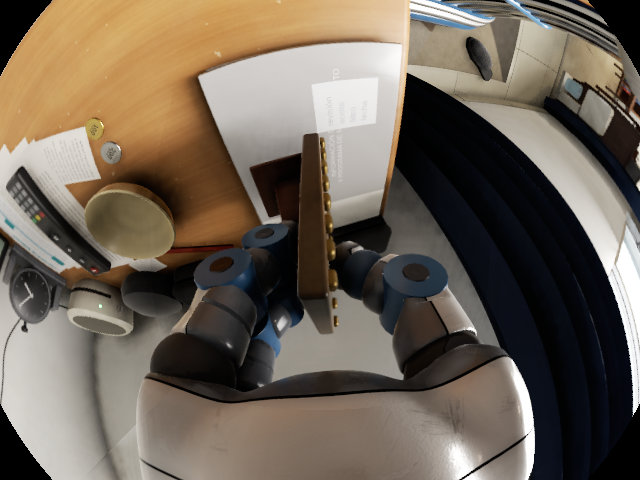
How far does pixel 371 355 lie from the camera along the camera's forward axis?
259 millimetres

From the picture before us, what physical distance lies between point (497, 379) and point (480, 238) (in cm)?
21.4

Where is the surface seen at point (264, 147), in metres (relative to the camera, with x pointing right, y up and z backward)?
(-0.043, 0.071, -0.152)

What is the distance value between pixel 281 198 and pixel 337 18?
0.439 ft

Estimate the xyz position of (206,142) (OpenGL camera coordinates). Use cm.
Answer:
(-9.0, 7.7, -14.4)

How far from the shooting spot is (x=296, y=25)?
90 mm

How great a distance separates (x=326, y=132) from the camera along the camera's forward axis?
0.156 m

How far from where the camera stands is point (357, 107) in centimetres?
14.3

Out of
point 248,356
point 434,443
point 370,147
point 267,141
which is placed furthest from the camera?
point 370,147

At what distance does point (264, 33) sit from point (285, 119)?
6.6 cm

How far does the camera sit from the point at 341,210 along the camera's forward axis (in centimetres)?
24.4

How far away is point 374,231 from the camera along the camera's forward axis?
27.1 cm

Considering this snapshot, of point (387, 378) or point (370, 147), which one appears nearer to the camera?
point (387, 378)

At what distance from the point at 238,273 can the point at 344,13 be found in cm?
16.9

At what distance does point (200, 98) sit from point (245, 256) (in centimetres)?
12.6

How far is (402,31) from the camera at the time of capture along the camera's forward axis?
101 mm

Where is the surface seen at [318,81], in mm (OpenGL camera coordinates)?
(-1, 107, -119)

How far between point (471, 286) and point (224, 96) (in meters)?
0.394

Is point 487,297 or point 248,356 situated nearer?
point 248,356

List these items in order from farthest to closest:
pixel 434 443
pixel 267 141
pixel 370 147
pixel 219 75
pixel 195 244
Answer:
pixel 195 244 → pixel 370 147 → pixel 267 141 → pixel 219 75 → pixel 434 443

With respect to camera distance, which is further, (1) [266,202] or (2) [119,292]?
(2) [119,292]

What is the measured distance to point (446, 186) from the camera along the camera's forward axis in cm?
22.5

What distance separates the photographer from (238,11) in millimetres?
71
